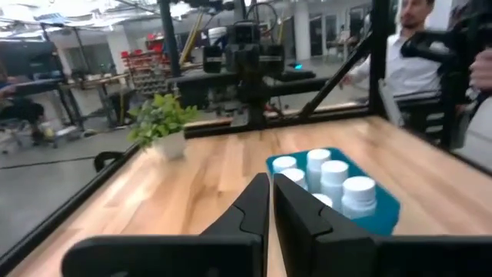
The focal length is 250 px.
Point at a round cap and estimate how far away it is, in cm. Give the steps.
Position in the image: (359, 185)
Opposite edges: (344, 188), (374, 188)
Apparent size = 374 − 344 = 30 px
Actual size ≈ 3.2 cm
Depth = focal length × actual size / apparent size = 250 × 3.2 / 30 = 26.7 cm
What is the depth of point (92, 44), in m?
4.082
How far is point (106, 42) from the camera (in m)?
4.175
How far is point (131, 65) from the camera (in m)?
4.364
